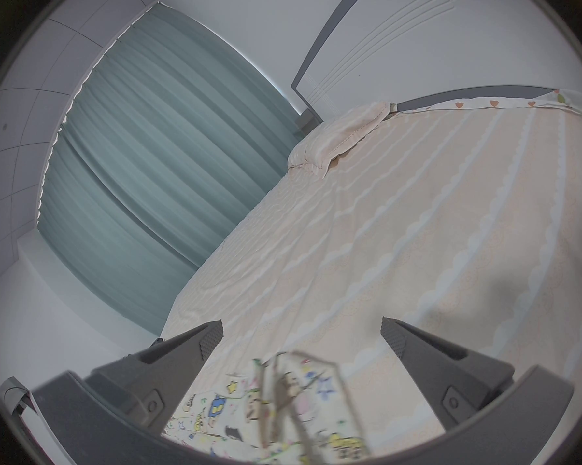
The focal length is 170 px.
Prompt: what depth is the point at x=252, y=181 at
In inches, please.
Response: 58.0 inches

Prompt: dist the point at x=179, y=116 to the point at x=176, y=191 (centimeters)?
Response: 65.4 centimeters

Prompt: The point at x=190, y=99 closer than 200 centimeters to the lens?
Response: Yes

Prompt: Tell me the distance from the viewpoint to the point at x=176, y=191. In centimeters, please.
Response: 133.9 centimeters

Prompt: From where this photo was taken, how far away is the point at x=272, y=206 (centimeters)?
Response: 82.6 centimeters

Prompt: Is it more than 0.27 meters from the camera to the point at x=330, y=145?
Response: Yes

